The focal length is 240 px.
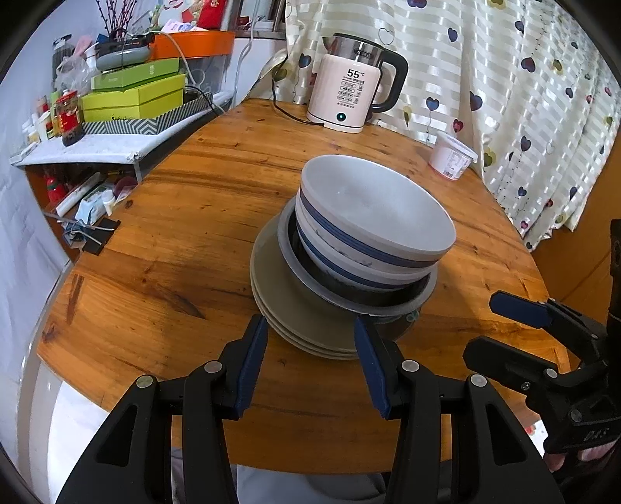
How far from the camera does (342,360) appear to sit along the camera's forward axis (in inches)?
6.94

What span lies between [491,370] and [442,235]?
9.1 centimetres

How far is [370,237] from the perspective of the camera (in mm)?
111

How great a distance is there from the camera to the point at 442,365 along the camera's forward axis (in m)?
0.19

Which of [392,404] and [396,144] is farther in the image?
[396,144]

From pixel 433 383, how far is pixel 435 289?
205mm

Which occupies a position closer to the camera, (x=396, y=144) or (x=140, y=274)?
(x=140, y=274)

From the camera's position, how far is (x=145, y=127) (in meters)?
0.34

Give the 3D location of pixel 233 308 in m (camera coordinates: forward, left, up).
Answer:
(0.185, 0.061, -0.039)

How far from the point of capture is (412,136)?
2.115 ft

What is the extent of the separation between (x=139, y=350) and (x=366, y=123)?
722mm

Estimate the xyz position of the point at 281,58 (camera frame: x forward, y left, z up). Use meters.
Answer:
(0.456, 0.072, 0.528)

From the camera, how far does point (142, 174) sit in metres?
0.36

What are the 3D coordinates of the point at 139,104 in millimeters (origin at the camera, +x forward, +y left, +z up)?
(299, 327, 301)

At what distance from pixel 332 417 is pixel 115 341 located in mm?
181

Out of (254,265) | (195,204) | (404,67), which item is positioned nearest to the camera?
(254,265)

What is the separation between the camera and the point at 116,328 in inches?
5.68

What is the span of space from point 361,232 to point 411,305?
69mm

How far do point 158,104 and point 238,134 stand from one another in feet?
0.69

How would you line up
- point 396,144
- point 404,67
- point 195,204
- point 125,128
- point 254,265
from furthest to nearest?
point 396,144 → point 404,67 → point 125,128 → point 195,204 → point 254,265

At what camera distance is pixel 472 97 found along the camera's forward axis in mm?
468

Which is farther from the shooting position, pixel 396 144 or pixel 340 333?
pixel 396 144

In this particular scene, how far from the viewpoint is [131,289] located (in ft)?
0.56
